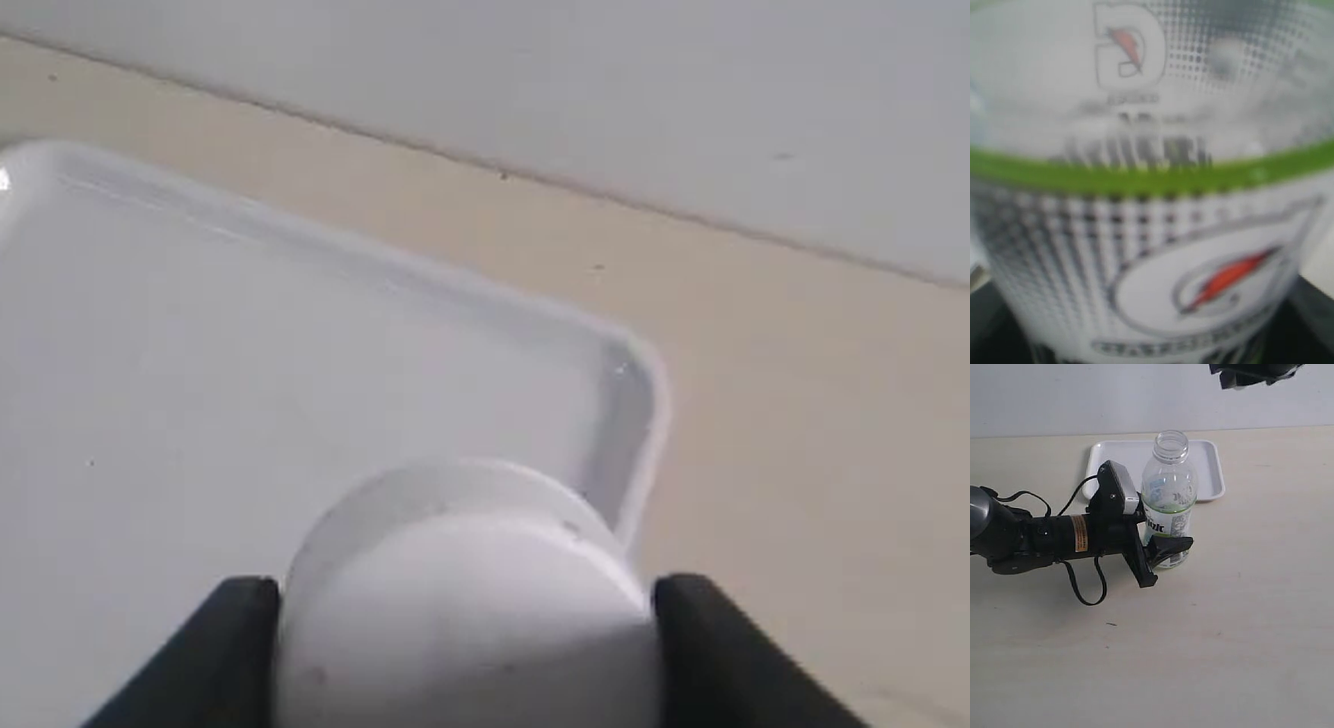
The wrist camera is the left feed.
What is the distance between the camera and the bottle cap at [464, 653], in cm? 9.8
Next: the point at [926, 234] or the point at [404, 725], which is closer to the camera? point at [404, 725]
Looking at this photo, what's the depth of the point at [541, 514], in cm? 10.3
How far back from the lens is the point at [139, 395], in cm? 36.8
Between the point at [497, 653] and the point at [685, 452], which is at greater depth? point at [685, 452]
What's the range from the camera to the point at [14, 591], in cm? 33.9
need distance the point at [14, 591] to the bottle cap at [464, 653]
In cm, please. 28.2
